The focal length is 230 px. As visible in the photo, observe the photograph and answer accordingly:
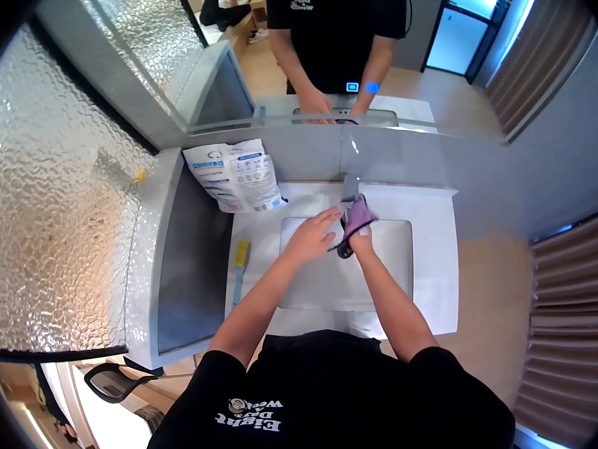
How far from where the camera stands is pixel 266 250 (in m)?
0.755

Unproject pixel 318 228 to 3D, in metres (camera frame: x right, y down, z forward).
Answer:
(0.044, 0.010, 0.529)

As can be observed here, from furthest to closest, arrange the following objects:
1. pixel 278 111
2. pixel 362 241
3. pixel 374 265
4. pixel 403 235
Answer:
pixel 278 111, pixel 403 235, pixel 362 241, pixel 374 265

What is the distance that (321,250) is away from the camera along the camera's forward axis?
0.511 meters

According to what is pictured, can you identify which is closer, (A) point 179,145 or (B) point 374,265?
(B) point 374,265

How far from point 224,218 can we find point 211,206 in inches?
3.08

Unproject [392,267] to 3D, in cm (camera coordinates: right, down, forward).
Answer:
(31.6, 14.5, 72.8)

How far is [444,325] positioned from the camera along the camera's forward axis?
1.923 ft

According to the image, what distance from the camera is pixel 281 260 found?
0.472 meters

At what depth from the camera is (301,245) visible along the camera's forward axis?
19.51 inches

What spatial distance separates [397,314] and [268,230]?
50.0 centimetres

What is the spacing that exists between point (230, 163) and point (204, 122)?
262 millimetres

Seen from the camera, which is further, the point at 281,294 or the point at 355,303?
the point at 355,303

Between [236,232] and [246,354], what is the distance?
485mm

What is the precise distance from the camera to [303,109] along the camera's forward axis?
0.641 m

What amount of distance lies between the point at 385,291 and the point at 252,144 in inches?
18.05

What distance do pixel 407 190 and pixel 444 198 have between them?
14.9 cm

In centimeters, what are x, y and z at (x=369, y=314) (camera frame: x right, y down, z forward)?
(21.7, 28.1, 65.6)

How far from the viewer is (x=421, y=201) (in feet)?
2.329

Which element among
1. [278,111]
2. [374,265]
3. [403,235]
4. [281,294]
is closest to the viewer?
[281,294]

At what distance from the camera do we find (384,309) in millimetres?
428

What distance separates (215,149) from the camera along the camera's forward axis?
56.3cm

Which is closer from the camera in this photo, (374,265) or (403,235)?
(374,265)
